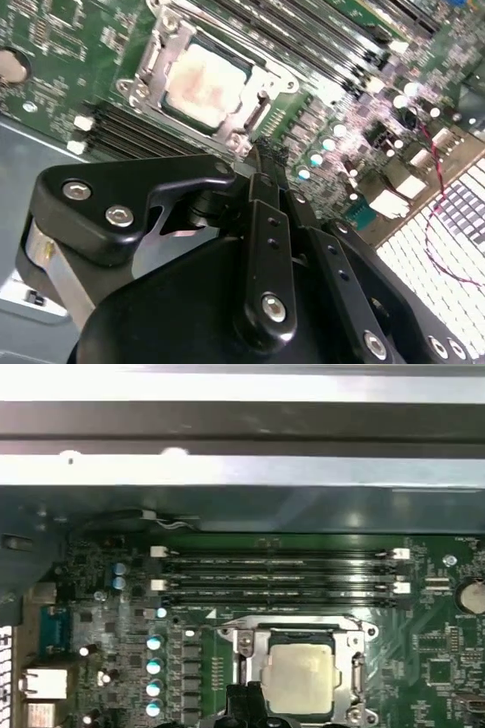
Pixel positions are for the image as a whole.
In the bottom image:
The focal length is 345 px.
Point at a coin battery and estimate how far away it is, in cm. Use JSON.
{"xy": [472, 598], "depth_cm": 21.6}
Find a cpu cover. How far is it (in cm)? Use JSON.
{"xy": [358, 670], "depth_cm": 21.4}
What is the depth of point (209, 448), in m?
0.07
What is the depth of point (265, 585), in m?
0.22
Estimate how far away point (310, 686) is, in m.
0.21
